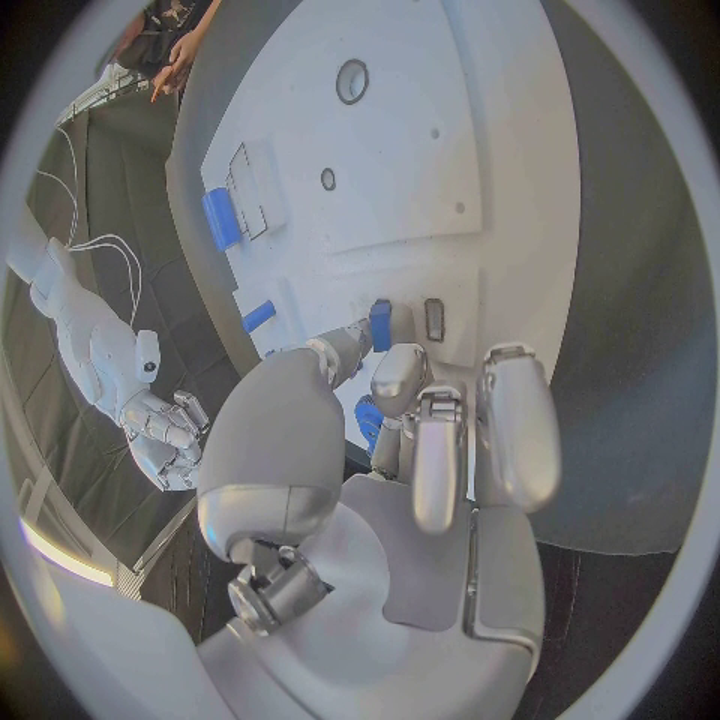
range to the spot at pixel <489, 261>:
91 mm
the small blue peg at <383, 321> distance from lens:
122 mm
